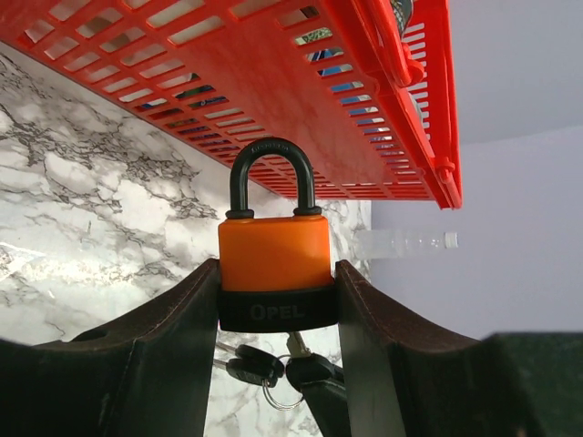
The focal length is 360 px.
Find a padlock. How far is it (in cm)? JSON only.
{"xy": [276, 278], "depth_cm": 13.1}
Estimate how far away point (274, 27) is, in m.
0.184
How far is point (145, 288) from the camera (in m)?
0.318
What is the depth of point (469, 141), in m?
0.862
